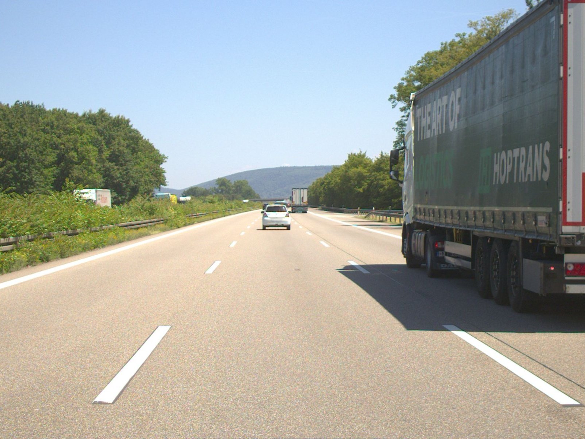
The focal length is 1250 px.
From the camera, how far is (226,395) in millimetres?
10066

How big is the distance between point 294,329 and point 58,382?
5004 millimetres

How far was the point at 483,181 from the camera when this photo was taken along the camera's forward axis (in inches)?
799

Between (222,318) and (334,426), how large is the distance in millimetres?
8219

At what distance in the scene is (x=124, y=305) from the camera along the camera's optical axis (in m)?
18.8

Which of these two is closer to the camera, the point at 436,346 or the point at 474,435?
the point at 474,435

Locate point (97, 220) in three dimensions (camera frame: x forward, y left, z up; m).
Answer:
(43.56, 6.80, -0.05)

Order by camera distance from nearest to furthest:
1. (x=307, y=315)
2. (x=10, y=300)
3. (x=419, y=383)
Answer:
(x=419, y=383)
(x=307, y=315)
(x=10, y=300)

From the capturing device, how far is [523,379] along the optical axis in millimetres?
11004

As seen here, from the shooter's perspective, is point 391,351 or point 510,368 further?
point 391,351

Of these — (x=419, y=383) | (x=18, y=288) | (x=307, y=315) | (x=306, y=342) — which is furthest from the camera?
(x=18, y=288)

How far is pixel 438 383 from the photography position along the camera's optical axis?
10.7m

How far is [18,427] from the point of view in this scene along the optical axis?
8.62 m

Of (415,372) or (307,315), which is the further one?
(307,315)

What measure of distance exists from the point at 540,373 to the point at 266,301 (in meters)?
8.69

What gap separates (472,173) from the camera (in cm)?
2145

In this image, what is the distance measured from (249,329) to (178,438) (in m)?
7.11

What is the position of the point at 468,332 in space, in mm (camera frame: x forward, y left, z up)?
(14936, -2103, -1338)

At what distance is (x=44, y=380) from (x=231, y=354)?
2589 mm

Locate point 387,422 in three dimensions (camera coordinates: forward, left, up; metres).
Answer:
(8.76, -0.66, -1.41)

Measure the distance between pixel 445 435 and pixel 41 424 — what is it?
9.18 ft

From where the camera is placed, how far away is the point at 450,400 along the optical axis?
9854 mm

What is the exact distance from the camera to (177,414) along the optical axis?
910 centimetres
